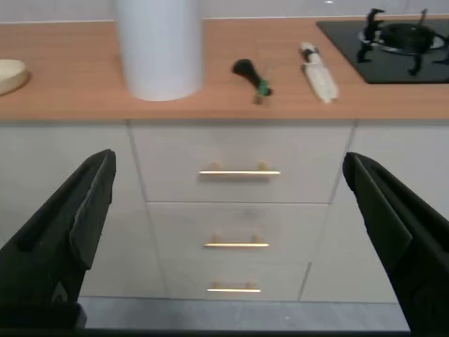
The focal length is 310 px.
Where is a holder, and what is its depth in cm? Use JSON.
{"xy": [158, 47], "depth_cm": 47.3}
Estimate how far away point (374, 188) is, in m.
0.10
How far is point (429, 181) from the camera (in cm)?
63.2
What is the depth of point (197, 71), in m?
0.54
